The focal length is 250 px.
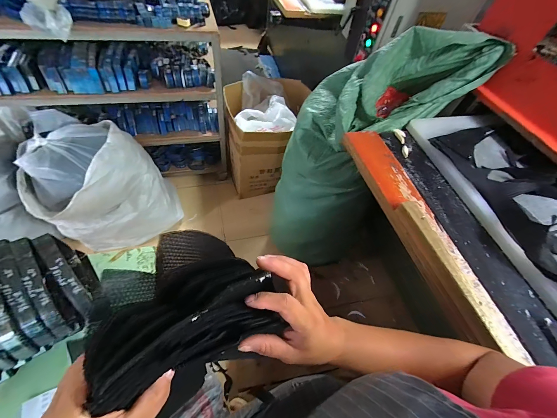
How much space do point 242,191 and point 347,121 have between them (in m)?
1.12

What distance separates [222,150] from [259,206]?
0.46 metres

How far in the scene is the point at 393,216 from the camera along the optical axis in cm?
64.7

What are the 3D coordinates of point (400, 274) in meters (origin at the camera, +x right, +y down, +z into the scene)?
(0.652, 0.350, 1.344)

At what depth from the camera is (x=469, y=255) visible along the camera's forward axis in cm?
59.7

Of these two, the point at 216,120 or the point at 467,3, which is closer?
the point at 467,3

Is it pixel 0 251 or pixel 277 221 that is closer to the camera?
pixel 0 251

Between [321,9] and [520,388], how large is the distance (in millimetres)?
1621

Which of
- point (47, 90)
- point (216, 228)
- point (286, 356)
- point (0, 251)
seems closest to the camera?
point (286, 356)

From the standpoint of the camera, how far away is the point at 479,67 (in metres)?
0.75

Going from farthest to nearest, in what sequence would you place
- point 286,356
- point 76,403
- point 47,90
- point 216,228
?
1. point 216,228
2. point 47,90
3. point 286,356
4. point 76,403

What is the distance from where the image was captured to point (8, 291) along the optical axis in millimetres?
523

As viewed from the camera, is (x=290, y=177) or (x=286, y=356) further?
(x=290, y=177)

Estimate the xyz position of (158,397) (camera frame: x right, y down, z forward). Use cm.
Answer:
(-11.2, 17.6, 23.5)

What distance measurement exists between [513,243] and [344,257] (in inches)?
39.11

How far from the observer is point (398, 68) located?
88.7 cm

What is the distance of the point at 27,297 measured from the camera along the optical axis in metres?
0.54

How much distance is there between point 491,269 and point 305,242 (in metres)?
0.97

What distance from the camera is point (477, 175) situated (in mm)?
696

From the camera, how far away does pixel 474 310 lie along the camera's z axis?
473 mm

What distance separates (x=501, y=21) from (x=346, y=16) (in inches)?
29.28

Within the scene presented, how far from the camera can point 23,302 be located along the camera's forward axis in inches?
20.93

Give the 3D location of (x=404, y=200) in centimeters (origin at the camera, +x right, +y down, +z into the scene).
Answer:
(32.5, -2.3, 65.1)
